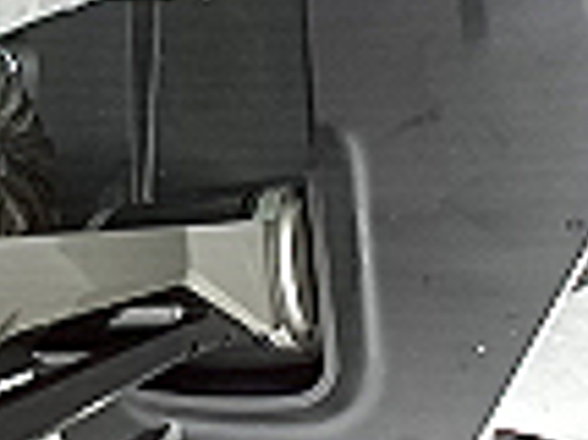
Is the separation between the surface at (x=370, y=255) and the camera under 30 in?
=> yes
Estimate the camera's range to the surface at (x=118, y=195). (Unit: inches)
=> 19.0
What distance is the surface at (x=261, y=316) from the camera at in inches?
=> 12.4
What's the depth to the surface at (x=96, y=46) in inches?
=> 20.1
